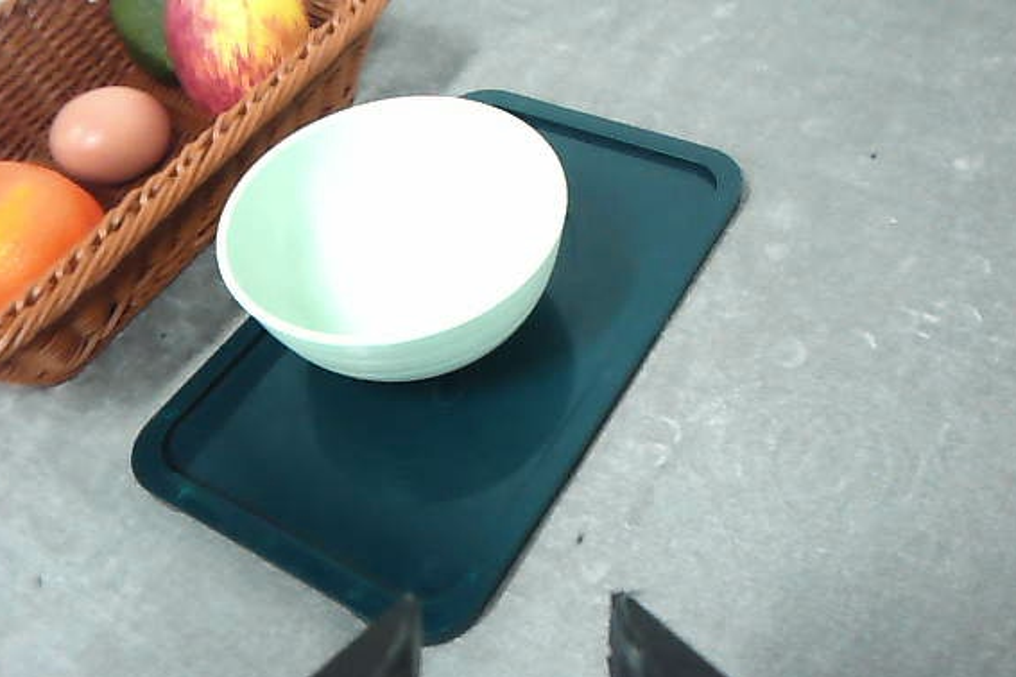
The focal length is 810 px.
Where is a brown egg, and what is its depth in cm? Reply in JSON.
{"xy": [111, 129], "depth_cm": 38.5}
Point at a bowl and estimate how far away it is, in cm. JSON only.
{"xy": [391, 237], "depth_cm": 36.1}
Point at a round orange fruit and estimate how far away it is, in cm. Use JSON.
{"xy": [4, 219], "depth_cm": 31.6}
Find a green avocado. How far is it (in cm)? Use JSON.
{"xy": [135, 34], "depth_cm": 43.0}
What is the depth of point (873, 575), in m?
0.275
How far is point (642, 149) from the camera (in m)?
0.391
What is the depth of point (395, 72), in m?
0.458
